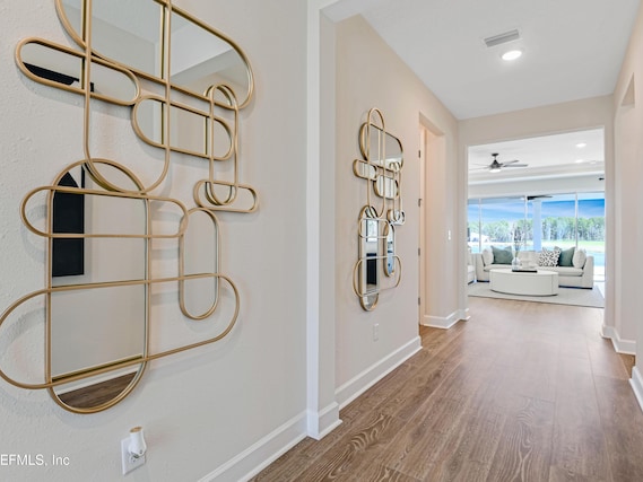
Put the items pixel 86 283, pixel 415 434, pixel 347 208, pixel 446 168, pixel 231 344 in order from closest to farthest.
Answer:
1. pixel 86 283
2. pixel 231 344
3. pixel 415 434
4. pixel 347 208
5. pixel 446 168

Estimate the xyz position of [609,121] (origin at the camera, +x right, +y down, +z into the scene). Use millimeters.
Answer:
(3085, -1285, 4075)

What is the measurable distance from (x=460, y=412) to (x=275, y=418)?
3.97 feet

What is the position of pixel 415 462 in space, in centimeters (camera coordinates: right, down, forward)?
(45, 106, 177)

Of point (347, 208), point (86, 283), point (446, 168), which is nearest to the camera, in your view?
point (86, 283)

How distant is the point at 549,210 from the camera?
999cm

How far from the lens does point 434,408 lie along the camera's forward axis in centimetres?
234

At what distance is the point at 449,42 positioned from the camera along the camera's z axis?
9.84 feet

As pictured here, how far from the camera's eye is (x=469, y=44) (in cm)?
303

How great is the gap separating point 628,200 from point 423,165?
6.55 feet

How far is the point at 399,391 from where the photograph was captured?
259 cm

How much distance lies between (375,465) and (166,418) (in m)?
1.02

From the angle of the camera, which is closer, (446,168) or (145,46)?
(145,46)

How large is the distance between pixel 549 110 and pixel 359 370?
12.6 feet

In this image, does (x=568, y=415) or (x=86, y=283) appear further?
(x=568, y=415)

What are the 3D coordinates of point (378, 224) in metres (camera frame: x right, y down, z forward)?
(0.43, -0.13, 2.85)

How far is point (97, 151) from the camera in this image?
1.08 metres

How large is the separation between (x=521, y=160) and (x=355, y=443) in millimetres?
7882

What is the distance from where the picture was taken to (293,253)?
6.18 feet

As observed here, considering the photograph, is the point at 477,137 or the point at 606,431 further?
the point at 477,137

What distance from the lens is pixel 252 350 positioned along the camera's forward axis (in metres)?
1.64

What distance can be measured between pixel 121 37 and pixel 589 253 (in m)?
11.5

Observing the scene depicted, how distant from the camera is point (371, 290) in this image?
2701mm
